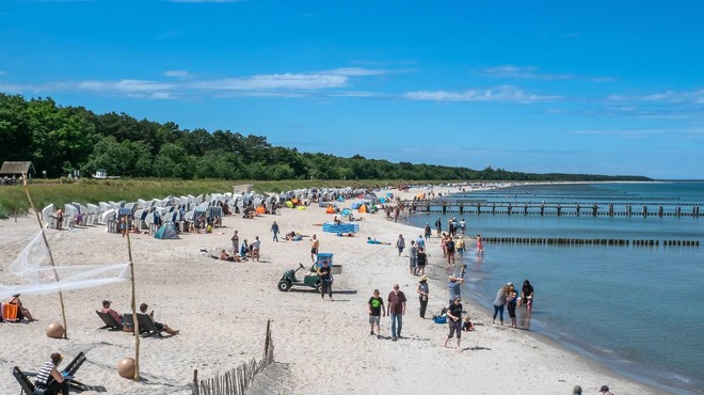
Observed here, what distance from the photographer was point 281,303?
63.5 ft

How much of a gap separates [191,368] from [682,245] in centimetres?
4154

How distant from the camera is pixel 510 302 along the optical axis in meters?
18.8

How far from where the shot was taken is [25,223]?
30.5 meters

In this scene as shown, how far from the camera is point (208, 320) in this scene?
16656mm

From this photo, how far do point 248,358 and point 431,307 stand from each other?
27.0ft

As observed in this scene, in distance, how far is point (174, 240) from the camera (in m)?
30.1

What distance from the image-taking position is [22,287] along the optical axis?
502 inches

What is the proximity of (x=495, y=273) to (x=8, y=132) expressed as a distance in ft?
147

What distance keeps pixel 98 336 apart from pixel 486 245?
3072cm

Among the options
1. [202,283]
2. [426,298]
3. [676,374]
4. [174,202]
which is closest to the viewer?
[676,374]

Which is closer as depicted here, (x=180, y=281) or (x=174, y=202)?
(x=180, y=281)

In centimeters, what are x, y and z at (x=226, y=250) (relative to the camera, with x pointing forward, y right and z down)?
(2881, -517, 218)

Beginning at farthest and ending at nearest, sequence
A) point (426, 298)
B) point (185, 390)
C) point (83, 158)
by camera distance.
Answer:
point (83, 158)
point (426, 298)
point (185, 390)

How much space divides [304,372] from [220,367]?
61.2 inches

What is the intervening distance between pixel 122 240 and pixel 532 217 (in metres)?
53.4

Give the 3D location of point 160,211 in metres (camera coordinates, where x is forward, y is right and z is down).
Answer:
(32.44, -8.89, 0.67)

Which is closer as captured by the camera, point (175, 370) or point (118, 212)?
point (175, 370)

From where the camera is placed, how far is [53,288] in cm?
1234

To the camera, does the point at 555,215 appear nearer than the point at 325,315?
No

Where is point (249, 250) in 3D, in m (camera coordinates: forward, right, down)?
(27.61, -4.07, 2.09)

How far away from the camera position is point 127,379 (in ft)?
38.4

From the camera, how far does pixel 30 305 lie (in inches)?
686
